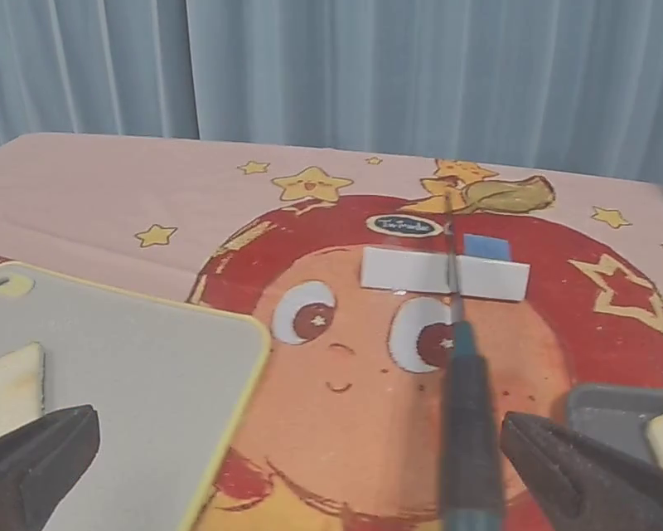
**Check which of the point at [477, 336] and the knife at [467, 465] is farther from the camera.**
The point at [477, 336].

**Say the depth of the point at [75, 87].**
1.081 m.

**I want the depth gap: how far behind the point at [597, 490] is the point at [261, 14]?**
0.800 m.

